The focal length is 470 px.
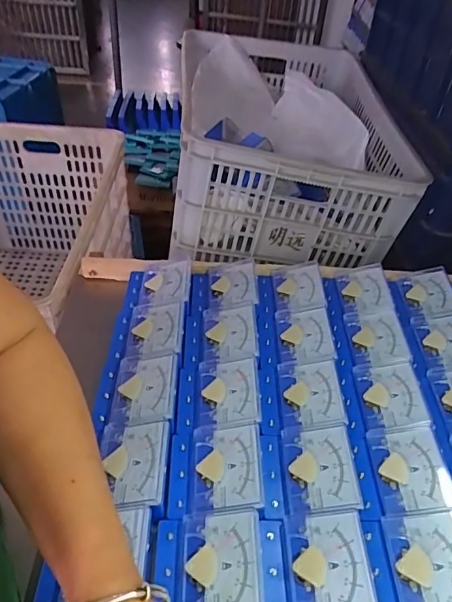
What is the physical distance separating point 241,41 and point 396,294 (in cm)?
75.1

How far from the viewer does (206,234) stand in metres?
0.834

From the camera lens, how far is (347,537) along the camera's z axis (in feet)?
1.374

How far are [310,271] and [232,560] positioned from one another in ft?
1.315

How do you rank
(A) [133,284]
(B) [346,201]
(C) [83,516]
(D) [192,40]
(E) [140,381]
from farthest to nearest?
1. (D) [192,40]
2. (B) [346,201]
3. (A) [133,284]
4. (E) [140,381]
5. (C) [83,516]

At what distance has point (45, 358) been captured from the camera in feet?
1.064

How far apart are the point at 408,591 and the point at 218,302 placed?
1.251 ft

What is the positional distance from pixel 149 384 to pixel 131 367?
0.038 meters

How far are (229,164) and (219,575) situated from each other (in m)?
0.549

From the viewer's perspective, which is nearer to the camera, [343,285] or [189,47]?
[343,285]

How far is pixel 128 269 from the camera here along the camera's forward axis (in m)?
0.696

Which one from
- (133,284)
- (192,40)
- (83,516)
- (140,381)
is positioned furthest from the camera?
(192,40)

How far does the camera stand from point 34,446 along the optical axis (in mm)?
283

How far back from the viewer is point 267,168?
0.721m

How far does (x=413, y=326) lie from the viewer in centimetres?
63.5

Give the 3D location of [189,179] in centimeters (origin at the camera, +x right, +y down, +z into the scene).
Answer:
(-6.0, -20.0, 76.8)

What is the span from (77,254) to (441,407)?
593mm

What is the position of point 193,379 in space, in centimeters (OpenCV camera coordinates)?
(-3.8, 9.2, 55.1)

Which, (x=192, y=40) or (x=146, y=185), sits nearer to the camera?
(x=192, y=40)

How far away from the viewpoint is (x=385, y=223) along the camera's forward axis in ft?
2.626

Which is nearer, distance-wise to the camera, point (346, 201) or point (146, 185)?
point (346, 201)

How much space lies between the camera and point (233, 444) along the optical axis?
1.584 ft

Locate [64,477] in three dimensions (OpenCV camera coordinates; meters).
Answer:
(-0.096, 0.105, 0.277)
